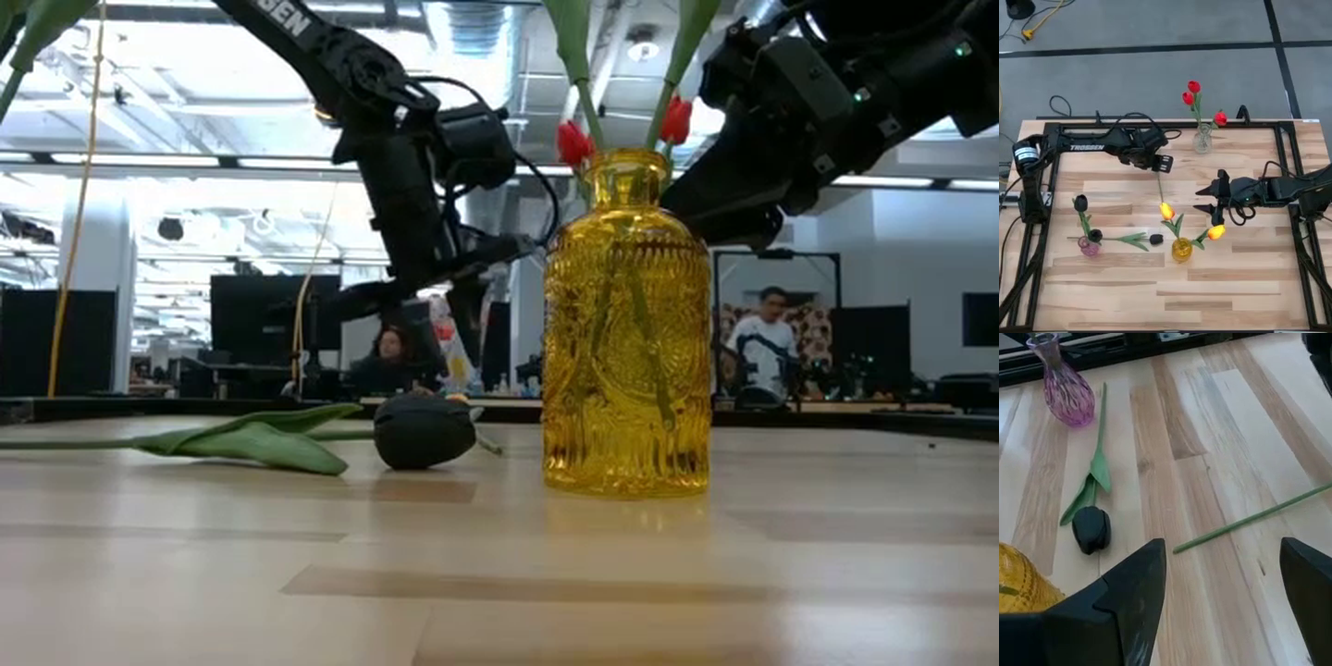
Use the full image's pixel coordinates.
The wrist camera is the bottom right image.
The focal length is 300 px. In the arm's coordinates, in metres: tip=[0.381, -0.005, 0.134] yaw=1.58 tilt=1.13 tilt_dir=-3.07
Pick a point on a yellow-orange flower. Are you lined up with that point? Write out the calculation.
Yellow-orange flower: pixel (1293, 500)
Going straight down, the gripper lands at: (1235, 664)
Offset right in the image ≈ 0.068 m
Offset up in the image ≈ 0.141 m
Image right, in the arm's axes = (cos(yaw), sin(yaw)) = (cos(1.58), sin(1.58)) = (-0.009, 1.000)
Image up, in the arm's axes = (-sin(yaw), cos(yaw)) = (-1.000, -0.009)
Move = offset right × image right + offset up × image up = 0.068 × (-0.009, 1.000) + 0.141 × (-1.000, -0.009) = (-0.142, 0.067) m
New position = tip + move = (0.381, -0.005) + (-0.142, 0.067) = (0.239, 0.062) m
Distance to move = √((-0.142)² + 0.067²) = 0.157 m
Lined up (within 0.02 m)? 0.157 ≥ 0.02, so no
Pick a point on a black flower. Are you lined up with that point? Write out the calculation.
Black flower: pixel (1088, 527)
Going straight down, the gripper lands at: (1235, 664)
Offset right in the image ≈ -0.119 m
Offset up in the image ≈ 0.105 m
Image right, in the arm's axes = (cos(yaw), sin(yaw)) = (cos(1.58), sin(1.58)) = (-0.009, 1.000)
Image up, in the arm's axes = (-sin(yaw), cos(yaw)) = (-1.000, -0.009)
Move = offset right × image right + offset up × image up = -0.119 × (-0.009, 1.000) + 0.105 × (-1.000, -0.009) = (-0.104, -0.120) m
New position = tip + move = (0.381, -0.005) + (-0.104, -0.120) = (0.277, -0.125) m
Distance to move = √((-0.104)² + (-0.120)²) = 0.159 m
Lined up (within 0.02 m)? 0.159 ≥ 0.02, so no
